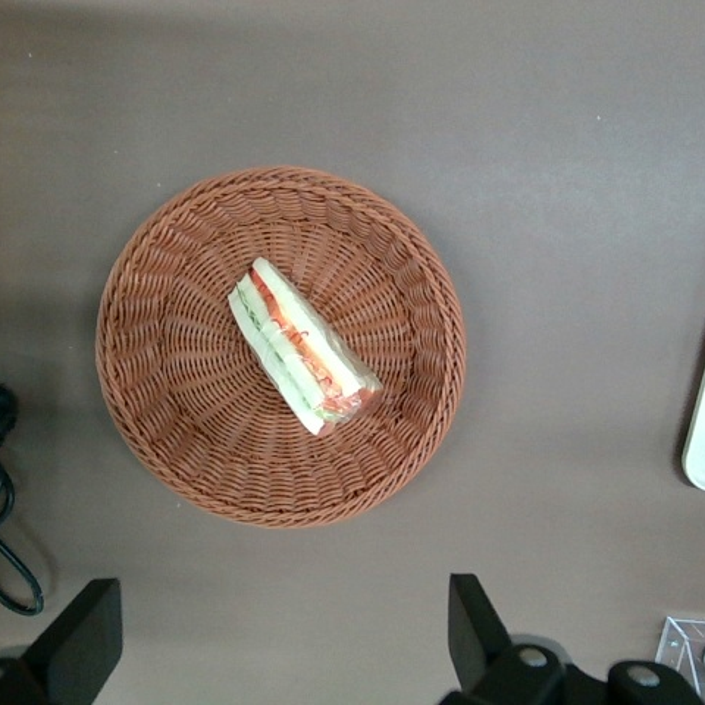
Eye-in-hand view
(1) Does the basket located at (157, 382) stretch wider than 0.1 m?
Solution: Yep.
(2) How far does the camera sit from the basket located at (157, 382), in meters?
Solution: Approx. 0.487 m.
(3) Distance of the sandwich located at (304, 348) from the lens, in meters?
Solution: Approx. 0.407 m.
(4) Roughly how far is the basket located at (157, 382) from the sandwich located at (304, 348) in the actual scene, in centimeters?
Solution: Approx. 15.9 cm.
